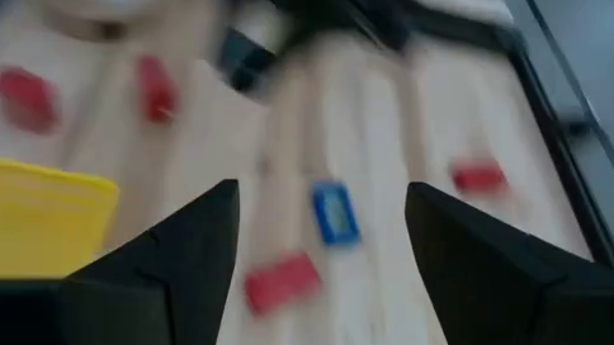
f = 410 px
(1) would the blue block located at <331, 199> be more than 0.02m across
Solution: yes
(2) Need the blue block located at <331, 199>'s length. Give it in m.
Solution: 0.067m
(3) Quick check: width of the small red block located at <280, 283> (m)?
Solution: 0.033m
